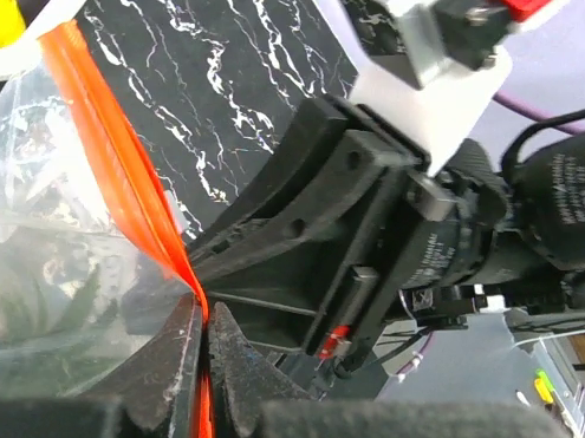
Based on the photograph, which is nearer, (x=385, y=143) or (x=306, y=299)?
(x=385, y=143)

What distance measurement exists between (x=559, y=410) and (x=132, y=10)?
88.9cm

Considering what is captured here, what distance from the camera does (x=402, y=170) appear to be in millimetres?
193

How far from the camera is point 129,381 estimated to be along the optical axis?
0.080 meters

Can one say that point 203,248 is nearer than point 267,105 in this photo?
Yes

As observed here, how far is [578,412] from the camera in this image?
963mm

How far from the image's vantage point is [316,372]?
569 millimetres

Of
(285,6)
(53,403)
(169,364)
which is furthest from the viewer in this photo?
(285,6)

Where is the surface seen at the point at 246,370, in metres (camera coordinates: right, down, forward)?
(-0.008, 0.027, 0.089)

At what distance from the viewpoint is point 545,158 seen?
23.5 centimetres

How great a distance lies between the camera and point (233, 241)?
212 mm

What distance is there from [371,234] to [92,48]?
39.0 cm

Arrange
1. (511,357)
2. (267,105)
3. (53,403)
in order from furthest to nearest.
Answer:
(511,357) → (267,105) → (53,403)

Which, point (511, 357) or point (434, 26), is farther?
point (511, 357)

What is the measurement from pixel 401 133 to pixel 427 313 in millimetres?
385

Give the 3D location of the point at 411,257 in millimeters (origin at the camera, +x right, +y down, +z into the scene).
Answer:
(46, 16, 211)

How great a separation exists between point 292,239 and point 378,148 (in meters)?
0.045

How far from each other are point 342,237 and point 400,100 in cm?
5.7

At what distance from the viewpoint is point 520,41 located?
0.686 m

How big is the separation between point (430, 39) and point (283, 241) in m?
0.087

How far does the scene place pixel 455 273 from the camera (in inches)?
9.81

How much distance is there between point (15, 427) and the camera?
1.18 inches

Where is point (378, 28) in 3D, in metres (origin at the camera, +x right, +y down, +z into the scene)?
(0.030, -0.067, 0.191)
